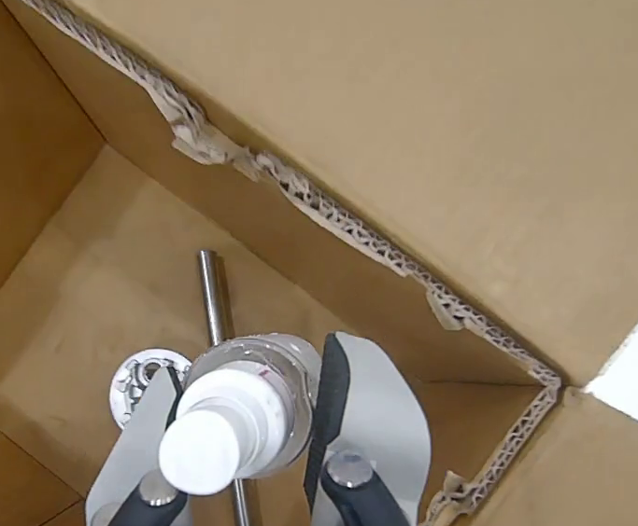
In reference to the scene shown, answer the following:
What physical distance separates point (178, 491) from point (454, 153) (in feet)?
0.508

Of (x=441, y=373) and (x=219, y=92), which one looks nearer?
(x=219, y=92)

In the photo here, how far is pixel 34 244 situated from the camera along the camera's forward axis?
32.5 centimetres

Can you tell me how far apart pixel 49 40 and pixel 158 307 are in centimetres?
17.4

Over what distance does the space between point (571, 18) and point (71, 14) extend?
198mm

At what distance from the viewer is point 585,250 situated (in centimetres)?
18.0

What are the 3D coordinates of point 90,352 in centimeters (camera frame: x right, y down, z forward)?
(-16.8, 6.6, 30.9)

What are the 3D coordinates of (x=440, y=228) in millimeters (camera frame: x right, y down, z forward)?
(45, -11, 180)

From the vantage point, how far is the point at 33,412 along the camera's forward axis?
0.966ft

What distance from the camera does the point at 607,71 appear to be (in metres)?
0.188

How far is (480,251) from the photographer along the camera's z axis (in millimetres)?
179

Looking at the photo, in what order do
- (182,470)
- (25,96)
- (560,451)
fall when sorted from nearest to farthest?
(182,470) → (560,451) → (25,96)

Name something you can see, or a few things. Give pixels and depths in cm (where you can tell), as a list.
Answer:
- open box (336, 47): 18.8 cm
- round fitting (136, 386)
- metal rod (216, 307): 31.6 cm
- white-capped bottle (212, 446): 7.2 cm

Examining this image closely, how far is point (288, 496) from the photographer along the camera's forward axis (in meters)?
0.298

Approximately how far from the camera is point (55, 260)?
32.3 cm

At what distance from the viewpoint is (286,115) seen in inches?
7.30

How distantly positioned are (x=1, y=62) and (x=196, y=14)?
117mm

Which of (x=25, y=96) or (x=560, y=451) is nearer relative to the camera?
(x=560, y=451)
